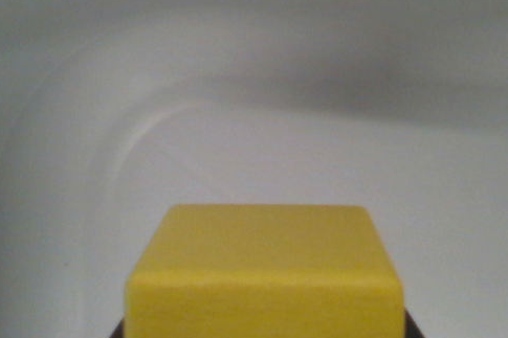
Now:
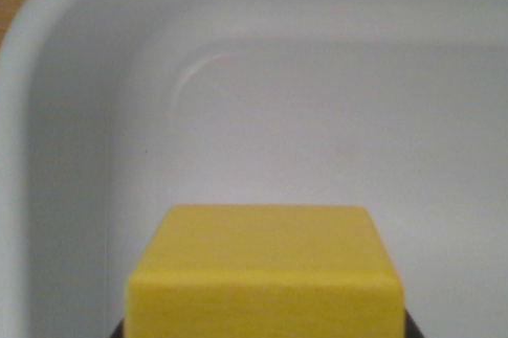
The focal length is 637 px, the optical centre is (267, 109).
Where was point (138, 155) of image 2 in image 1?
[51, 273]
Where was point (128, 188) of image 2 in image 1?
[34, 329]
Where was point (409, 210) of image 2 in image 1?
out of view
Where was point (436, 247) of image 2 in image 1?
out of view
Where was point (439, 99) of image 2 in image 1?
out of view
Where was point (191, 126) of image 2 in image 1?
[139, 224]
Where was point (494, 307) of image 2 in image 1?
out of view
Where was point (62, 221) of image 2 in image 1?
out of view
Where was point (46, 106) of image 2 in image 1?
out of view
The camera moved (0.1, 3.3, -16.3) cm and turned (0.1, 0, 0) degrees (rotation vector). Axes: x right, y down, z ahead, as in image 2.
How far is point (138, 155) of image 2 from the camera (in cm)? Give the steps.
Match in image 1: (51, 273)
Lens distortion: small
With the camera's turn undone = (51, 273) rotated by (-0.1, 0, 0) degrees = (51, 274)
Parallax in y = 274 − 155 = 119 px
Pixels from centre = 274 − 109 = 165 px
Depth = (focal length × move down − pixels from centre × move ahead) / parallax = (637 × 3.3 − 165 × (-16.3)) / 119 = (2102.1 − (-2689.5)) / 119 = 4791.6 / 119 = 40.3 cm
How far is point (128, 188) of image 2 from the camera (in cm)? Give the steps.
Match in image 1: (34, 329)
Lens distortion: small
With the camera's turn undone = (34, 329) rotated by (-0.1, 0, 0) degrees = (34, 330)
Parallax in y = 330 − 188 = 142 px
Pixels from centre = 330 − 109 = 221 px
Depth = (focal length × move down − pixels from centre × move ahead) / parallax = (637 × 3.3 − 221 × (-16.3)) / 142 = (2102.1 − (-3602.3)) / 142 = 5704.4 / 142 = 40.2 cm
